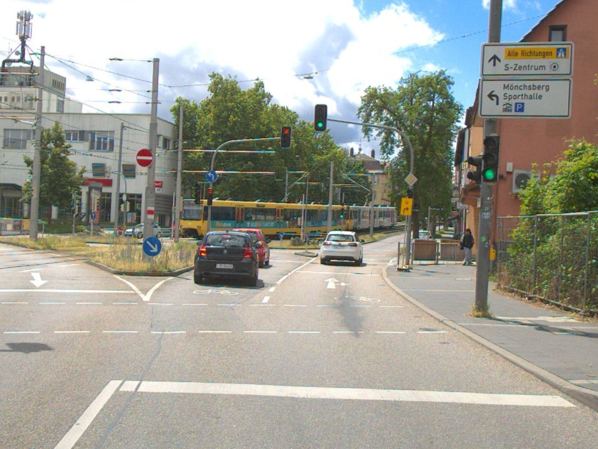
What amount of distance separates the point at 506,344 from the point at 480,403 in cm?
401

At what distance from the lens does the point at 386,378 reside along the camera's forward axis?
27.9 ft

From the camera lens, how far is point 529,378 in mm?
8844

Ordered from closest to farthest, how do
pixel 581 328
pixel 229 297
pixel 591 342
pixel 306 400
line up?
pixel 306 400
pixel 591 342
pixel 581 328
pixel 229 297

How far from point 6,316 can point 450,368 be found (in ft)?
24.0

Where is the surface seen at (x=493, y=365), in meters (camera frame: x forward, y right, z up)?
(9.63, 2.32, -1.60)

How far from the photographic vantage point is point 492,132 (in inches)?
1087

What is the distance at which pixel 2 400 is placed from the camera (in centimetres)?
679

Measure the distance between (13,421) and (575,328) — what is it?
992cm

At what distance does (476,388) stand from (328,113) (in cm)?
2537

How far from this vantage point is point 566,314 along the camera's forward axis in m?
15.6

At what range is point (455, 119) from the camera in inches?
2261

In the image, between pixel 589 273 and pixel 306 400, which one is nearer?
pixel 306 400

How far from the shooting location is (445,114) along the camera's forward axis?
189 feet

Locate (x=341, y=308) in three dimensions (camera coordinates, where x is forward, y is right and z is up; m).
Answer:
(15.85, 0.83, -1.59)

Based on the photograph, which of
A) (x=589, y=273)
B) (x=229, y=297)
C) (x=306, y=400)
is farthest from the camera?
(x=229, y=297)

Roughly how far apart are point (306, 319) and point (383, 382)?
5.67 meters

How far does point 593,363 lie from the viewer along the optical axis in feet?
31.9

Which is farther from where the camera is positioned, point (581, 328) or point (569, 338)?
point (581, 328)

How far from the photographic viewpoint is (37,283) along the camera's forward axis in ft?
63.0

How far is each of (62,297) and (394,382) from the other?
991 cm

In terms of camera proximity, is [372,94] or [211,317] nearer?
[211,317]

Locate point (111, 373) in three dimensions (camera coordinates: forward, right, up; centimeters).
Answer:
(815, -195, -147)
